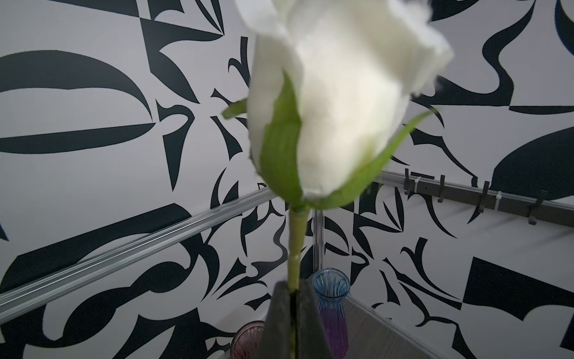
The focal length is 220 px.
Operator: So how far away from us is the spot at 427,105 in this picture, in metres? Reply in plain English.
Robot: From the viewpoint of this photo, the spot at 427,105 is 0.526 metres away.
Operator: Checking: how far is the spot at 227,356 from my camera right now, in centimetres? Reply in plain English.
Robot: The estimated depth of the spot at 227,356 from the camera is 65.1 centimetres.
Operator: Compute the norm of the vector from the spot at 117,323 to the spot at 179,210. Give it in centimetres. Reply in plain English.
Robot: The spot at 179,210 lies at a distance from the spot at 117,323 of about 24.2 centimetres.
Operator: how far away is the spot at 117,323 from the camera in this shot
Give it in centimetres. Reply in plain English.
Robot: Seen from the camera, the spot at 117,323 lies at a depth of 46.3 centimetres.
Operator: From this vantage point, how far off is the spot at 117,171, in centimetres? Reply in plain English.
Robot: The depth of the spot at 117,171 is 40.4 centimetres.
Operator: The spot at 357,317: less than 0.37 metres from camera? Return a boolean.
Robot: false
